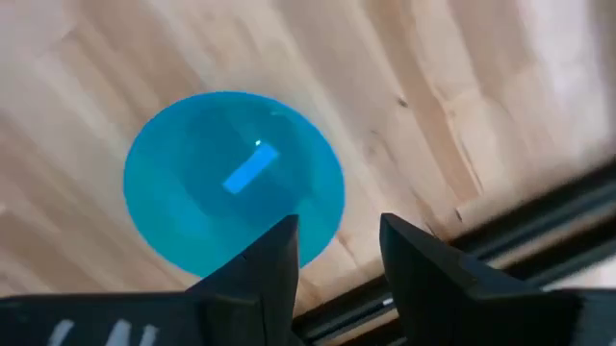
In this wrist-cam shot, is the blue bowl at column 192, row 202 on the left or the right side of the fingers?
Left
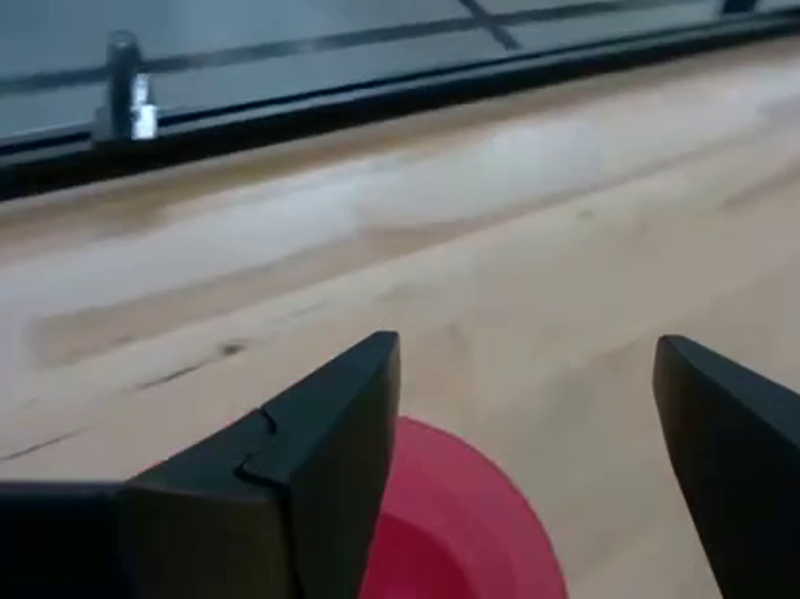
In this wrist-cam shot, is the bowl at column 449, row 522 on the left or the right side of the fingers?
Left
